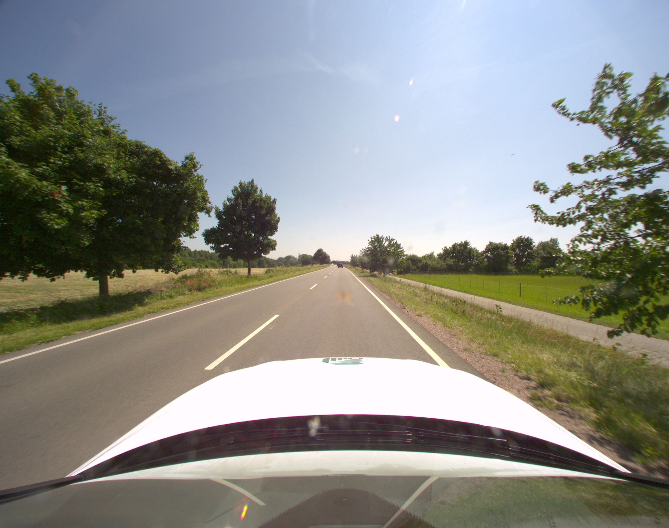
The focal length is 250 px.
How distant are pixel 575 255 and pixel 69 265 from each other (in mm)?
13018

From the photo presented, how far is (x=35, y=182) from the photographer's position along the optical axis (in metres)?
6.09

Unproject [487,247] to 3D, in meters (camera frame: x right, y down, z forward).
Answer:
(33.23, -3.38, 56.18)

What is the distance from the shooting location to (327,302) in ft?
32.8

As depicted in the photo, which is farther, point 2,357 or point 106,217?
point 106,217

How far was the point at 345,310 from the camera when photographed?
8.10 metres

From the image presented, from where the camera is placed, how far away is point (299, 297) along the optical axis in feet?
38.4

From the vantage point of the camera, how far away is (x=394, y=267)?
98.3ft

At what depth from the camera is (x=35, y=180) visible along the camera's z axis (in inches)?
239

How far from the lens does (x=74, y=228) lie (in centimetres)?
715

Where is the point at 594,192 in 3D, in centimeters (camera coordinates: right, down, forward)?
(348, -94, 341)

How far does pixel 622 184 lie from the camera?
3631 mm

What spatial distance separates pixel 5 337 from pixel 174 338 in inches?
144

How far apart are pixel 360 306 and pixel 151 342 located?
5930 mm

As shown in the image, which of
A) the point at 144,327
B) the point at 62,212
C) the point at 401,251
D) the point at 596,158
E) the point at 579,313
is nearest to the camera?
the point at 596,158

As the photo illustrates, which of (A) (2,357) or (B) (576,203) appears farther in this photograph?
(A) (2,357)

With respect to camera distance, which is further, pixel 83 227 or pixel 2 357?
pixel 83 227

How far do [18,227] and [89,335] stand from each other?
4.72 m

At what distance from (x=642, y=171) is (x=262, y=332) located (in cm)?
670

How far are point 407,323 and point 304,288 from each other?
33.9ft

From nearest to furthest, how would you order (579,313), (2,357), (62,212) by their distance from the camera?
(2,357), (62,212), (579,313)

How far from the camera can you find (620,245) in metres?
3.98

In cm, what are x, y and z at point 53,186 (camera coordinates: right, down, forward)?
(-750, -198, 657)
